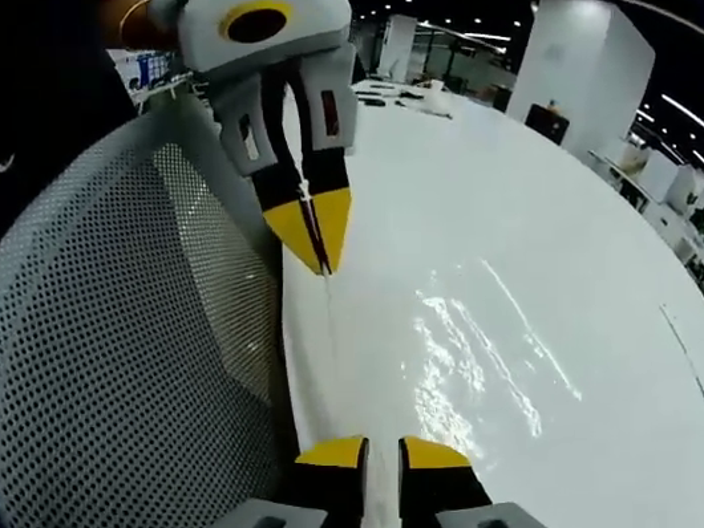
what is distance of the spot at pixel column 579, row 132 to the camera
Roughly is fine.
Answer:
approx. 172 centimetres
Does the spot at pixel column 326, row 64 appear deeper in the image than the spot at pixel column 332, row 328?
Answer:
no
Where along the depth axis is the spot at pixel column 485, row 312, counting from the camera? Roughly is fine.
Answer:
approx. 22 centimetres
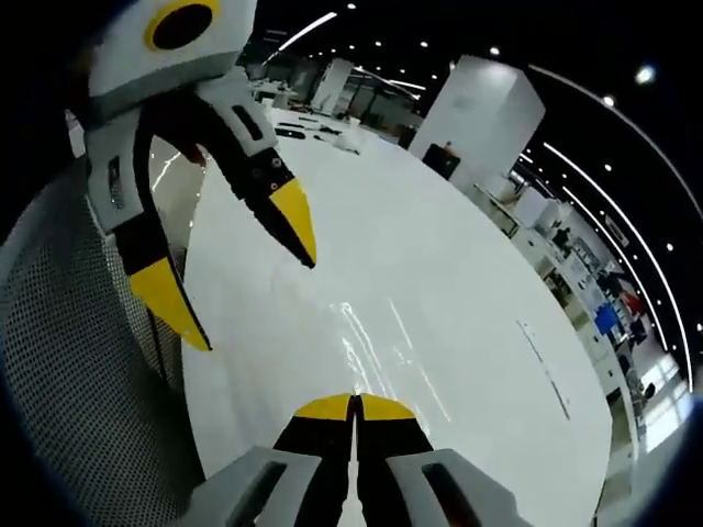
what is distance of the spot at pixel column 247, row 284 to the camera
Roughly is fine.
Answer:
approx. 23 centimetres
Does the spot at pixel column 454, row 213 appear deeper in the image than the spot at pixel column 281, row 338?
Answer:
yes
Where along the depth axis is the spot at pixel column 432, row 327, counting from the camera? Roughly is fine.
Answer:
approx. 30 centimetres
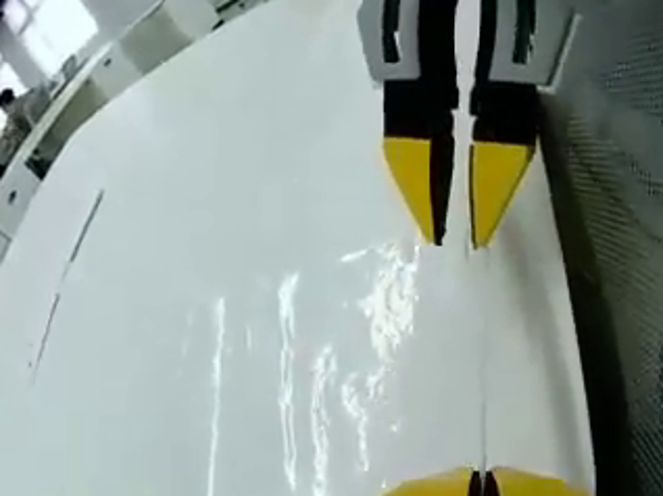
what is distance of the spot at pixel column 309, row 332 to the camera
Roughly is fine.
Answer:
approx. 25 centimetres
Does the spot at pixel column 151, row 284 appear deeper in the image than the spot at pixel column 201, row 169?
Answer:
no
Where along the depth axis is the spot at pixel column 376, row 359, counting from the camera? Roughly is fine.
Answer:
approx. 22 centimetres
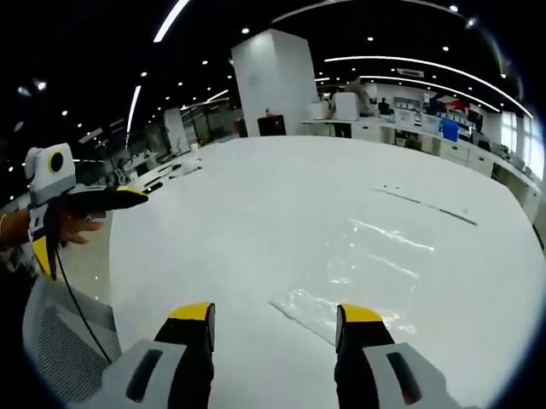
what is distance of the spot at pixel column 316, row 276 to the camera
Roughly is fine.
Answer:
approx. 22 centimetres
Does the spot at pixel column 260, row 291 appear deeper in the image than the spot at pixel column 341, row 244?
Answer:
no
Where along the depth axis is the spot at pixel column 252, row 291, counting from the camera? Roughly is fine.
Answer:
approx. 22 centimetres
